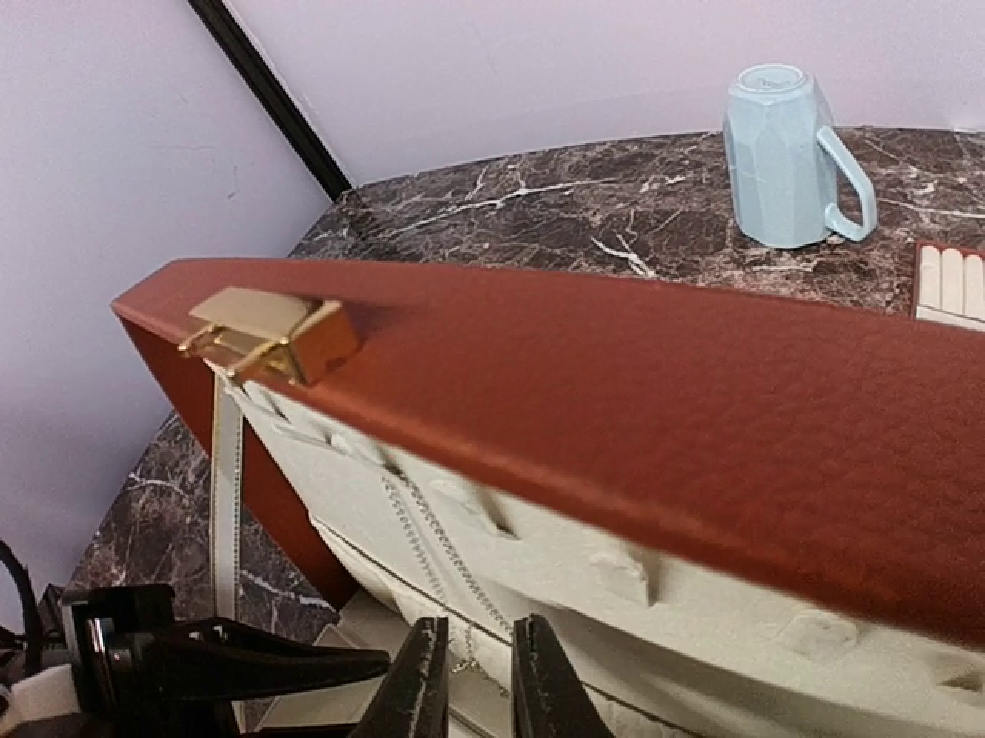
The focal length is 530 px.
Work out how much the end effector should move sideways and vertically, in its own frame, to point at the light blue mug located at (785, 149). 7.3 in to the right, 3.7 in up.
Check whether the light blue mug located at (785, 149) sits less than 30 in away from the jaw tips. Yes.
